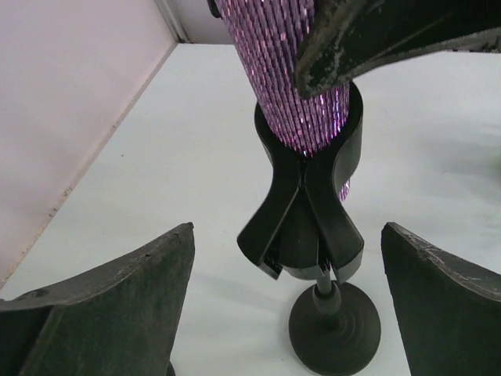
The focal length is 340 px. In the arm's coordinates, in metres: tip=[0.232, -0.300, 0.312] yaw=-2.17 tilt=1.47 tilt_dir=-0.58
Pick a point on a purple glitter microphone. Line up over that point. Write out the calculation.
Purple glitter microphone: at (267, 23)
Spot straight below the gripper: (287, 231)
Error right in the image ≈ 0.011 m (as if seen from straight overhead; perspective puts the point's pixel left of the landing spot)
Error up in the image ≈ 0.023 m
Image right, in the arm's axes = (cos(yaw), sin(yaw)) = (cos(-2.17), sin(-2.17)) = (-0.564, -0.826)
Image up, in the arm's axes = (-sin(yaw), cos(yaw)) = (0.826, -0.564)
Move = error right * image right + error up * image up = 0.011 * (-0.564, -0.826) + 0.023 * (0.826, -0.564) = (0.013, -0.022) m
Target = tip + move = (0.232, -0.300) + (0.013, -0.022) = (0.245, -0.322) m
Length of the move = sqrt(0.013^2 + (-0.022)^2) = 0.026 m
Already lined up (within 0.02 m)? 0.026 >= 0.02, so no
